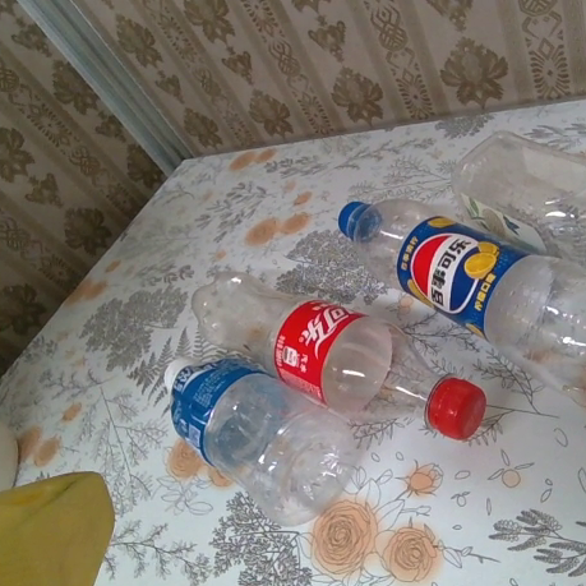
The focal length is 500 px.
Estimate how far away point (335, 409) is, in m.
0.298
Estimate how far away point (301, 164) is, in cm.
57.3
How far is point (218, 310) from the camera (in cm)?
37.2
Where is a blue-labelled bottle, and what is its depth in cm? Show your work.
Pixel: (287, 450)
Endpoints: (218, 469), (290, 389)
Size in pixels = sqrt((290 - 218)^2 + (469 - 389)^2) = 108 px
True size: about 6.0 cm
Depth = focal length * true size / size in pixels = 500 * 6.0 / 108 = 27.8 cm
